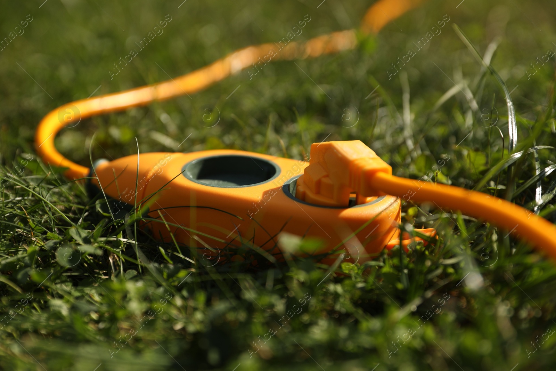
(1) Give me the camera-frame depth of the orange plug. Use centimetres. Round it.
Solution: About 38 centimetres
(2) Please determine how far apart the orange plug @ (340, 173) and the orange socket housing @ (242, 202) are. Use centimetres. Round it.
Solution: About 6 centimetres
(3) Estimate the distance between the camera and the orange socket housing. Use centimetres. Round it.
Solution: About 40 centimetres
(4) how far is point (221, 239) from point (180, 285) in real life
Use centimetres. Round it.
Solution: About 4 centimetres
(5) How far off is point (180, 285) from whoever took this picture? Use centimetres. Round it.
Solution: About 39 centimetres
